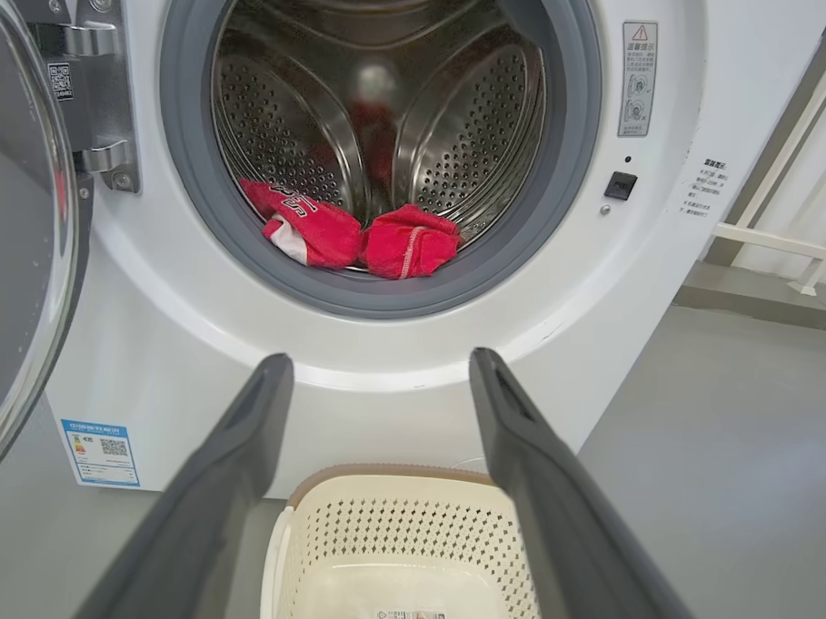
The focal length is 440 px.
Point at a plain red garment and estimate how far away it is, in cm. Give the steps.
Pixel: (408, 238)
Opposite edges: (364, 246), (458, 235)
Apparent span = √((458 - 364)² + (246 - 235)²) = 95 px
Real span ≈ 9.5 cm
Depth = focal length × real span / apparent span = 440 × 9.5 / 95 = 44.0 cm
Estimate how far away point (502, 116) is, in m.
0.624
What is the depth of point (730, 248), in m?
1.480
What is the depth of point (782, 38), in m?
0.289
